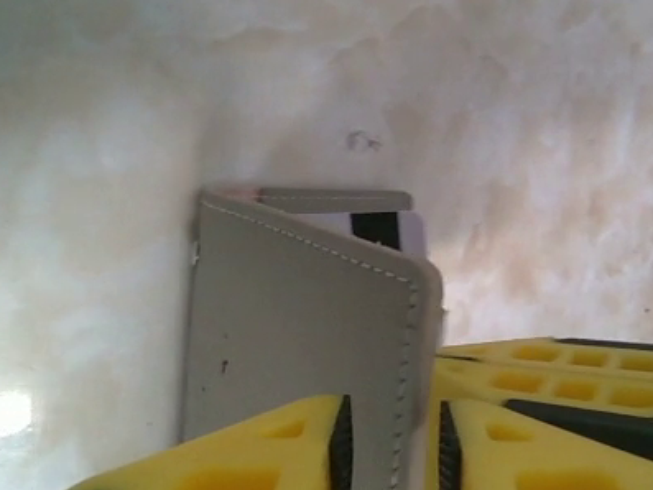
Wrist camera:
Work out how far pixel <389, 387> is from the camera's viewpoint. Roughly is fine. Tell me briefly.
Estimated at 11 cm.
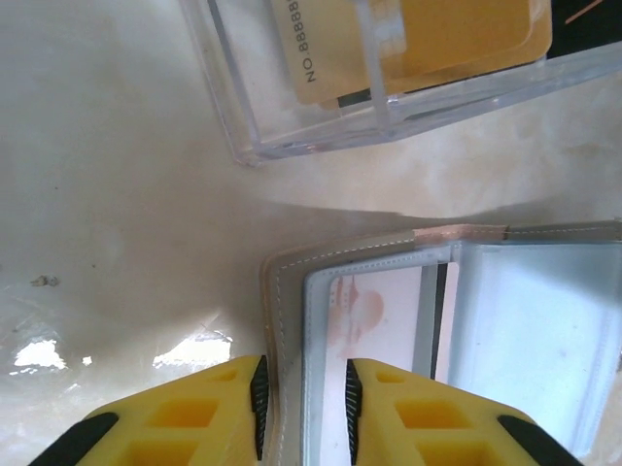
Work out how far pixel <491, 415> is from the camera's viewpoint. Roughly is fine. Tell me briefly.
Estimated at 6 cm.
